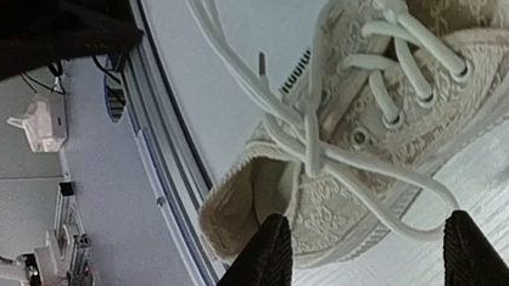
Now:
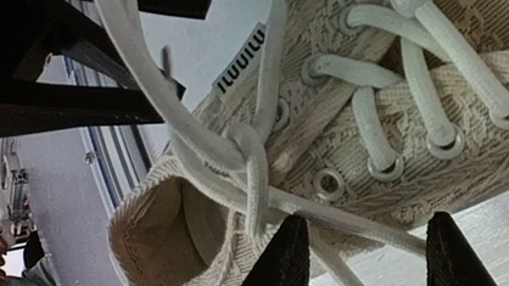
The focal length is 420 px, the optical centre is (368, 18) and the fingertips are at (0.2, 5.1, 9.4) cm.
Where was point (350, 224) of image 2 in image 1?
[375, 165]
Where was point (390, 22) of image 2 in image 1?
[386, 29]
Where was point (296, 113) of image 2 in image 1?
[335, 92]
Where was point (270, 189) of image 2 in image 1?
[321, 142]
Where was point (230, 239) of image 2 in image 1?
[295, 194]
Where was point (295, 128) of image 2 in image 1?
[335, 101]
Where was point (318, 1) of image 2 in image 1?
[343, 26]
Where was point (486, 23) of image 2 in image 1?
[449, 25]
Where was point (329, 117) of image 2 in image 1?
[355, 91]
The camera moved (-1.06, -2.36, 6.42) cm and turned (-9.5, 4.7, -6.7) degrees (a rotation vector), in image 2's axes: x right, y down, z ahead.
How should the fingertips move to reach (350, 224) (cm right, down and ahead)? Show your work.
Same point in image 1: (375, 165)
Lens distortion: large, but it mostly cancels out here
Corrected for the turn = (375, 165) rotated by (9.5, -4.7, 6.7) degrees = (328, 89)
Parallax in y = 89 - 224 = -135 px
Pixels from centre = 89 - 18 = 71 px
Depth = (focal length * move down - pixels from centre * move ahead) / parallax = (420 * (-2.36) - 71 * 6.42) / (-135) = (-991.2 - 455.82) / (-135) = -1447.02 / (-135) = 10.7 cm
Right of the camera ≈ -0.5 cm
Down from the camera ≈ 5.7 cm
Offset = (right, down, depth) - fingertips = (-0.5, 5.7, 10.7) - (0.2, 5.1, 9.4) = (-0.7, 0.6, 1.3) cm
Between the fingers? maybe
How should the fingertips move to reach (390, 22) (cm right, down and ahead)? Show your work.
Same point in image 1: (386, 29)
Lens distortion: small
Corrected for the turn = (386, 29) rotated by (9.5, -4.7, 6.7) degrees = (354, -41)
Parallax in y = -41 - 22 = -63 px
Pixels from centre = -41 - 18 = -59 px
Depth = (focal length * move down - pixels from centre * move ahead) / parallax = (420 * (-2.36) - (-59) * 6.42) / (-63) = (-991.2 - (-378.78)) / (-63) = -612.42 / (-63) = 9.7 cm
Right of the camera = (x - centre x) * depth / focal length = (390 - 368) * 9.7 / 420 = 0.5 cm
Down from the camera = (y - centre y) * depth / focal length = (22 - 18) * 9.7 / 420 = 0.1 cm
Offset = (right, down, depth) - fingertips = (0.5, 0.1, 9.7) - (0.2, 5.1, 9.4) = (0.3, -5.0, 0.3) cm
Between the fingers? no
